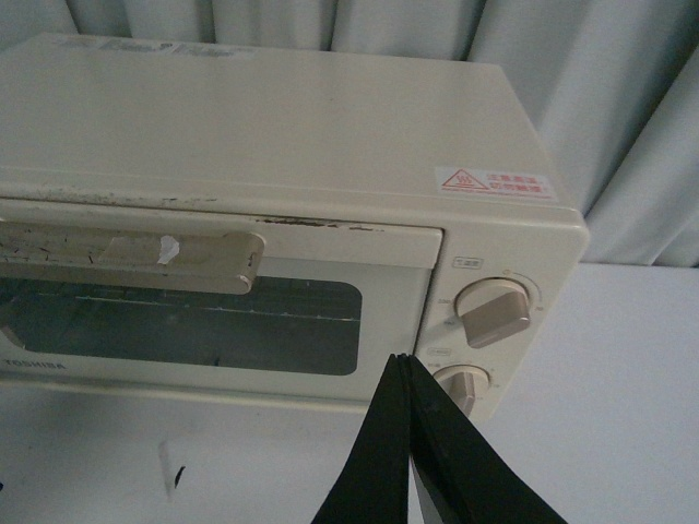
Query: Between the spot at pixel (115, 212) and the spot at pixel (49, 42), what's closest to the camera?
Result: The spot at pixel (115, 212), it seems.
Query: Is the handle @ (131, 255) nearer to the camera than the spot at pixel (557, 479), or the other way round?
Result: The closer one is the handle @ (131, 255).
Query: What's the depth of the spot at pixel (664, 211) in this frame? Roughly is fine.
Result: Roughly 42 cm.
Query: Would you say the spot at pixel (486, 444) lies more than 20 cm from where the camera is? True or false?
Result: false
